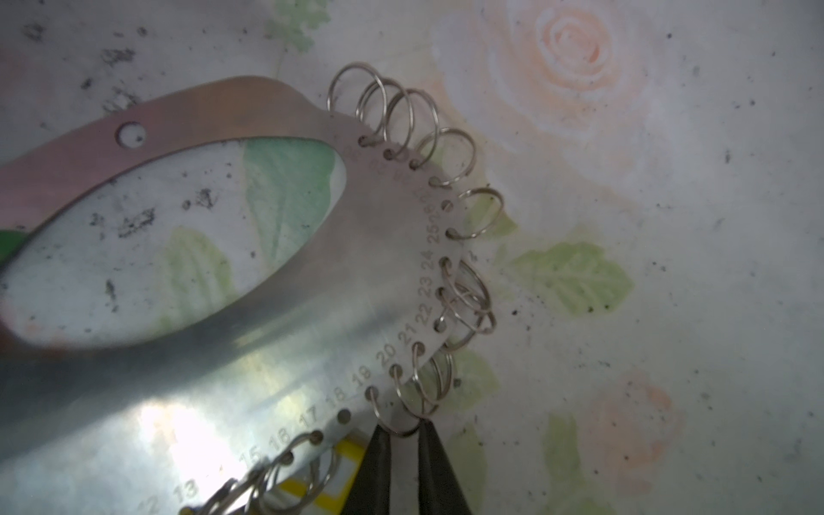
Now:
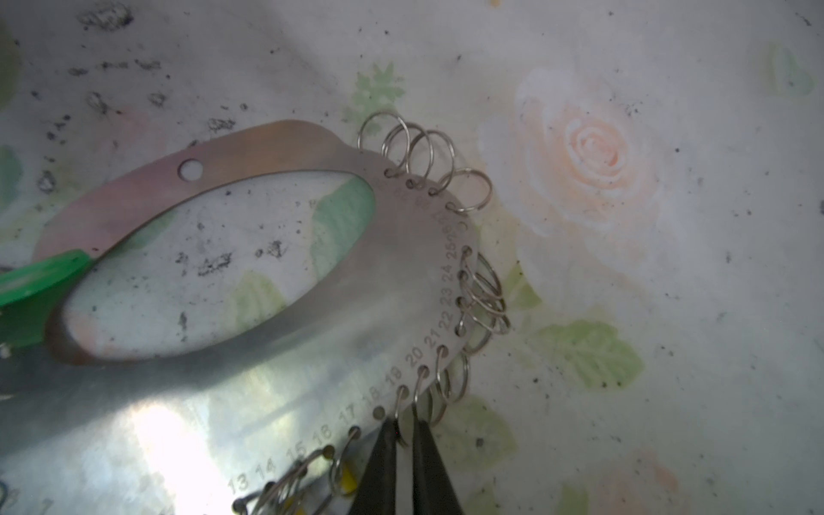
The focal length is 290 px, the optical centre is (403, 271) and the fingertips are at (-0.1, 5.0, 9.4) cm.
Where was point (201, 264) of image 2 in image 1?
[121, 224]
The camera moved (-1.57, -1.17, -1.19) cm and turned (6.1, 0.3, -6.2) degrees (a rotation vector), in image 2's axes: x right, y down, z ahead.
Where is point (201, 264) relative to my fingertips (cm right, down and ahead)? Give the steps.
In image 1: (121, 224)
Lens distortion: small
Corrected for the turn = (121, 224) rotated by (-6.1, -0.3, 6.2) degrees = (128, 225)
Disparity in x = 128 - 201 = -73 px
Pixels from centre = 128 - 403 = -275 px
Depth = (focal length · move right - pixels from centre · move ahead) / disparity = (290 · (-1.57) - (-275) · (-1.19)) / (-73) = (-455.3 - 327.25) / (-73) = -782.55 / (-73) = 10.7 cm
Right of the camera = (x - centre x) · depth / focal length = (201 - 403) · 10.7 / 290 = -7.5 cm
Down from the camera = (y - centre y) · depth / focal length = (264 - 271) · 10.7 / 290 = -0.3 cm
From the fingertips = (right, down, depth) - fingertips = (-7.5, -0.3, 10.7) - (-0.1, 5.0, 9.4) = (-7.4, -5.3, 1.3) cm
Between the fingers? no
